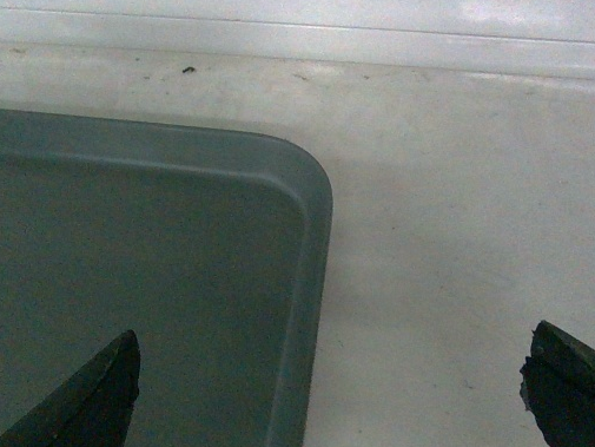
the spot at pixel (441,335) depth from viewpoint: 15.2 centimeters.
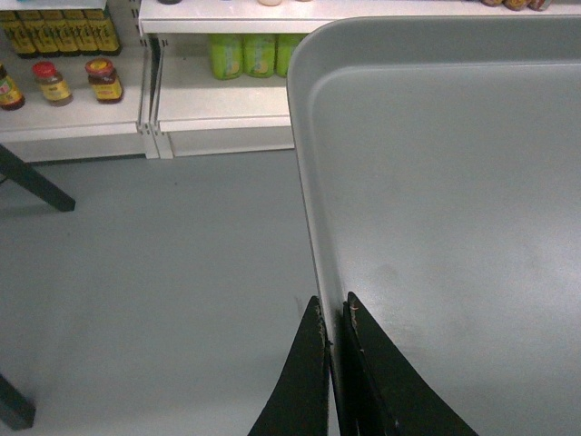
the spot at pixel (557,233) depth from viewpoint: 12.0 centimeters.
